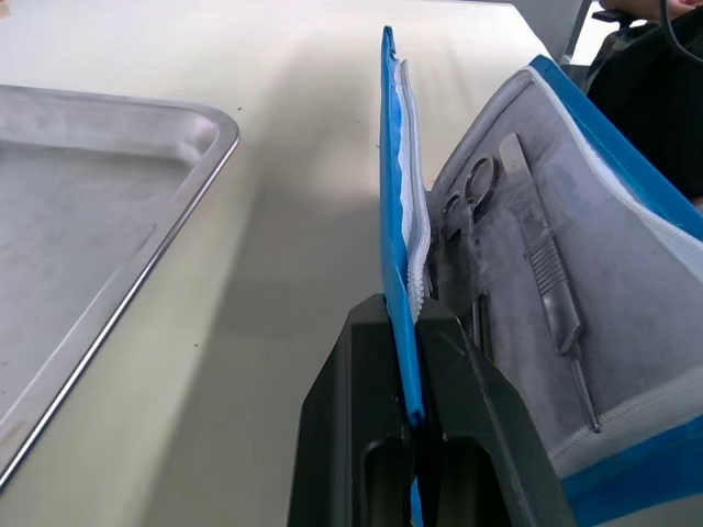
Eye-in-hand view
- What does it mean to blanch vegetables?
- Boil briefly, then chill in ice water
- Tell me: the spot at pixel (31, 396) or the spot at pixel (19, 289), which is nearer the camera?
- the spot at pixel (31, 396)
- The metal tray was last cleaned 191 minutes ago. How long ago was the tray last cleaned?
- The tray was last cleaned 191 minutes ago.
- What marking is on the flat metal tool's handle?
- A row of ridges
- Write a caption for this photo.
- A black gripper holds the edge of an open blue zippered case of metal instruments beside a metal tray.
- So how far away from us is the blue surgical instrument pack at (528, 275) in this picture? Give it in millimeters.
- 118 millimeters
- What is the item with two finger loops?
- It looks like a pair of scissors or a similar scissor-handled instrument.
